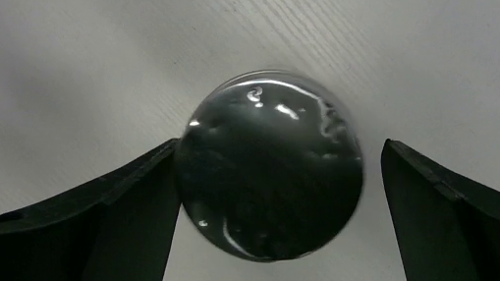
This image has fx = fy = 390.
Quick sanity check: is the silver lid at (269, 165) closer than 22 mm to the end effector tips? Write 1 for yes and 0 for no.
0
